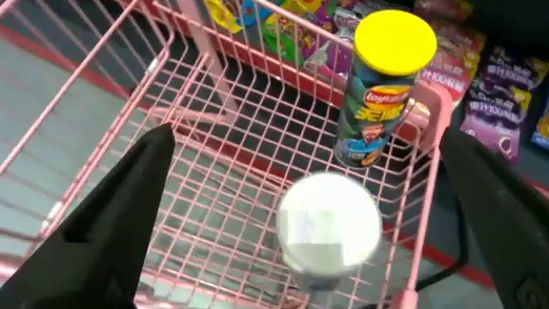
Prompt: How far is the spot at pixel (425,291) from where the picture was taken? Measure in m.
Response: About 0.976 meters from the camera.

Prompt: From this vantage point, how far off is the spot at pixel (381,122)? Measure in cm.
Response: The spot at pixel (381,122) sits about 35.5 centimeters away.

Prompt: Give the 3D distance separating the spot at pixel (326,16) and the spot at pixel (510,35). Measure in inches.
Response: Straight line: 15.5 inches.

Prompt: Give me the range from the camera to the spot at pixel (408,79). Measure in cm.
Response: Around 29.0 centimeters.

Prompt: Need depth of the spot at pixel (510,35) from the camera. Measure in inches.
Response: 27.5 inches.

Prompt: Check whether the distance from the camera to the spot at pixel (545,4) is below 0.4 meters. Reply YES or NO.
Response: NO.

